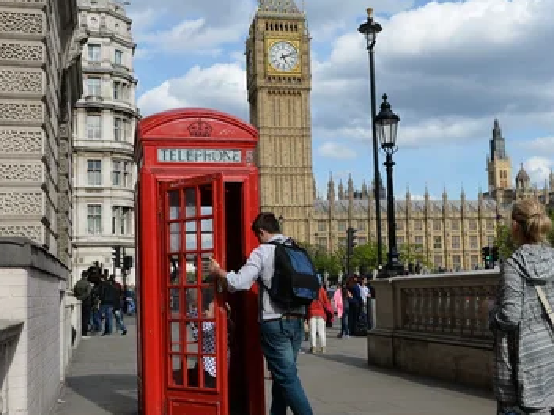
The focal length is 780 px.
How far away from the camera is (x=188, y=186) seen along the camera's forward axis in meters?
6.92

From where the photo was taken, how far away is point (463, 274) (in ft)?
32.4

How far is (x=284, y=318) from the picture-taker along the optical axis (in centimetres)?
664

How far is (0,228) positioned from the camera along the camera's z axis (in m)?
9.48

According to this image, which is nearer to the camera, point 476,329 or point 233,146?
point 233,146

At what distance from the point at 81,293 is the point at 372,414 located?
15.1 m

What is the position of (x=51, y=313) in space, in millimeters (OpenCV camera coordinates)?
(-2515, 1188, 8855)

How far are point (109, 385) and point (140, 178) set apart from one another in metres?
4.85

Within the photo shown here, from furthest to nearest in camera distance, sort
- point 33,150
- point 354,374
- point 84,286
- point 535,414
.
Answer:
1. point 84,286
2. point 354,374
3. point 33,150
4. point 535,414

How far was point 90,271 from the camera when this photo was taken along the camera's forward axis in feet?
80.2

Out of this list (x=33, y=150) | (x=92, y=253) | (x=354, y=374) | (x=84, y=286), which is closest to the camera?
(x=33, y=150)

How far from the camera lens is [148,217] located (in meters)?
7.30

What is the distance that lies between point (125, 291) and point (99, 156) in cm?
2037

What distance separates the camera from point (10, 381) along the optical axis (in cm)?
610

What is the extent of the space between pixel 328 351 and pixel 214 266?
37.2 ft

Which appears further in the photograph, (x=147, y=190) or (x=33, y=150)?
(x=33, y=150)

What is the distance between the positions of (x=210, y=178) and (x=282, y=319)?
1.35 metres

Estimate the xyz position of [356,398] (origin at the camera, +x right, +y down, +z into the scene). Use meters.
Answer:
(0.96, 2.30, 9.34)

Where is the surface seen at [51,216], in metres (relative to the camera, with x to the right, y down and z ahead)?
(-3.18, 0.13, 11.24)

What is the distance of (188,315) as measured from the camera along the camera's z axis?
700cm

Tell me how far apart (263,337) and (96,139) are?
4722 centimetres

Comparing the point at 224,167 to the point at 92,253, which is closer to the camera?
the point at 224,167

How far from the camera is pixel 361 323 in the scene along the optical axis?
75.8 feet
